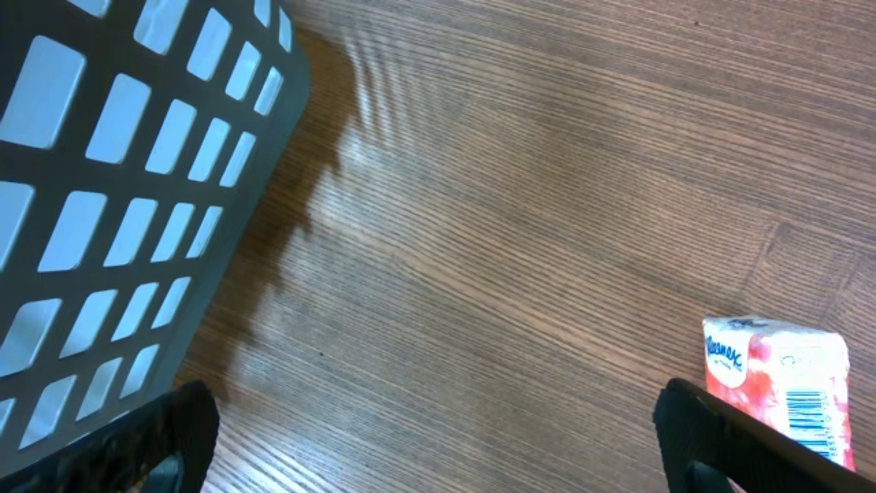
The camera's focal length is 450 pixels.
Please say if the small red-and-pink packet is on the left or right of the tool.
Right.

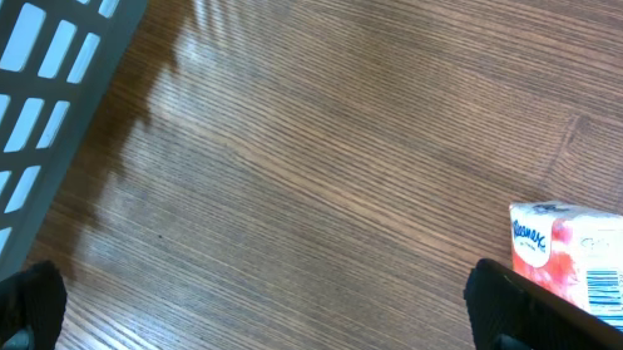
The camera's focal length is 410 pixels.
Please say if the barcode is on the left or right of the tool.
Right.

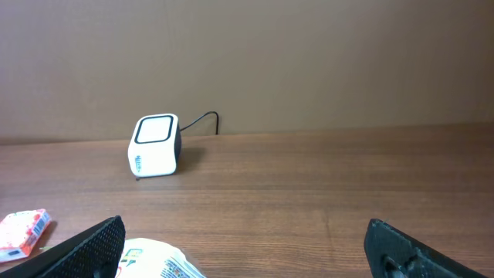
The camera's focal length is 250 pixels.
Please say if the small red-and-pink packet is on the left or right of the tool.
Left.

